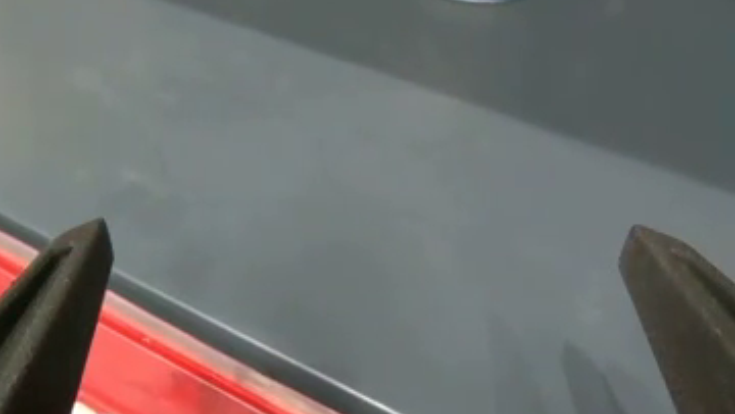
How do the spot at pixel (542,286) and the spot at pixel (580,49) compare, which is closer to the camera? Of the spot at pixel (542,286) and the spot at pixel (580,49), the shallower in depth is the spot at pixel (542,286).
Tell me the distance between the camera and the spot at pixel (442,396). [millimetres] No need to be exact. The range from the camera to the spot at pixel (442,396) is 199 mm.
How far does the spot at pixel (344,394) lie from the point of view of this shot (millimetres)? No need to be exact. In this image, the depth of the spot at pixel (344,394) is roughly 196 mm.
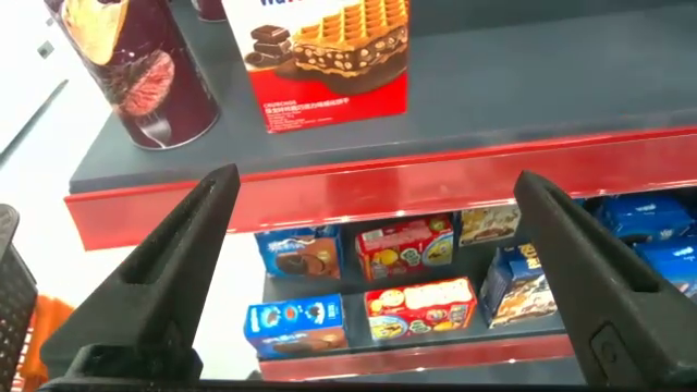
How do the spot at pixel (217,108) and the spot at pixel (609,183) compare, which is closer to the camera? Of the spot at pixel (217,108) and the spot at pixel (609,183), the shallower in depth is the spot at pixel (609,183).
Tell me the distance between the camera and the spot at pixel (578,232). [millimetres] No need to be exact. The range from the camera to the spot at pixel (578,232) is 92 mm.
How far does the spot at pixel (419,183) lie from the point of view of this shot (millimetres)? No need to be exact. In this image, the depth of the spot at pixel (419,183) is roughly 209 mm.
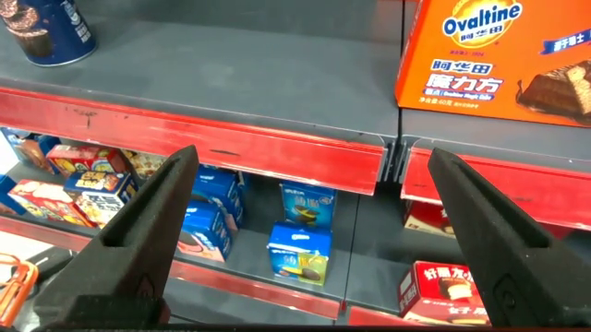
How do the spot at pixel (416,142) and the spot at pixel (558,302) compare, which is closer to the camera? Of the spot at pixel (416,142) and the spot at pixel (558,302), the shallower in depth is the spot at pixel (558,302).
Tell me the distance between the camera and the spot at pixel (134,78). [millimetres] No need to be exact. The range from the camera to the spot at pixel (134,78) is 285 mm.
How far does the spot at pixel (135,89) lie from the point of view of this shot (millimetres)? No need to be exact. In this image, the depth of the spot at pixel (135,89) is roughly 273 mm.
